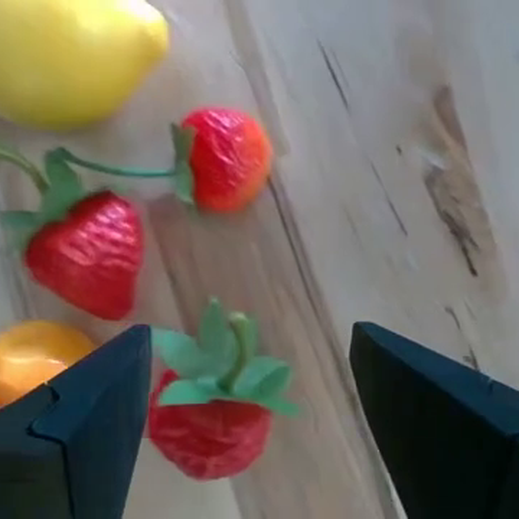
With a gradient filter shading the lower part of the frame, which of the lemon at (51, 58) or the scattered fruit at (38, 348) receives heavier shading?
The scattered fruit
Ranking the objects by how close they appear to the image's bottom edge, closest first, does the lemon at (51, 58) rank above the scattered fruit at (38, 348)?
No
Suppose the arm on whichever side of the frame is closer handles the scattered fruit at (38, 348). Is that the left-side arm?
Yes
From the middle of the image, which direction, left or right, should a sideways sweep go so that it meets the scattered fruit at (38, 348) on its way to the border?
Left
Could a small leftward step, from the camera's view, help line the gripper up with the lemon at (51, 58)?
Yes
